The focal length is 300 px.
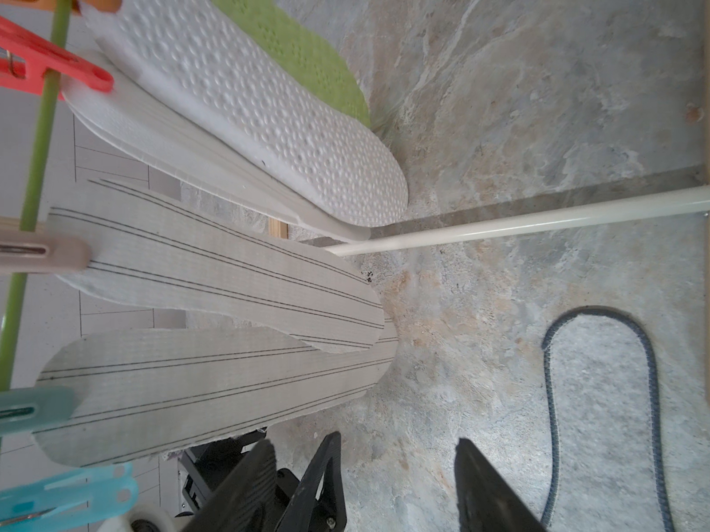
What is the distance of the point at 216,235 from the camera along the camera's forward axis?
16.8cm

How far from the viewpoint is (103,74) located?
129mm

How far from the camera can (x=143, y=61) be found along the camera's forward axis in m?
0.14

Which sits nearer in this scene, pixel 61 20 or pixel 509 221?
pixel 61 20

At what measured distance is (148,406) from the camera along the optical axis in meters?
0.14

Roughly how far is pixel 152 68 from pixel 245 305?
0.11m

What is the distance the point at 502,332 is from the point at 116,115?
0.924ft

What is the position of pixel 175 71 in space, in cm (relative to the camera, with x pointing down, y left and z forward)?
(-8.4, 8.3, 14.4)

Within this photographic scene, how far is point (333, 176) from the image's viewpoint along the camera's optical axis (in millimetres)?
214

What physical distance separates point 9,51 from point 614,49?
323mm

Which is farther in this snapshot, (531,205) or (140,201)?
(531,205)

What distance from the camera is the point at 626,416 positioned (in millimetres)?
196

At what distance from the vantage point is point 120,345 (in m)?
0.14

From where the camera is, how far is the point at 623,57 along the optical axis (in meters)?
0.21

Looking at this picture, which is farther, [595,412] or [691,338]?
[595,412]

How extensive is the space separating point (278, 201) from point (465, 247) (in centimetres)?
17.0

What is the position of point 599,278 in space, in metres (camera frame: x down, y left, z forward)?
(0.009, -0.174, 0.210)
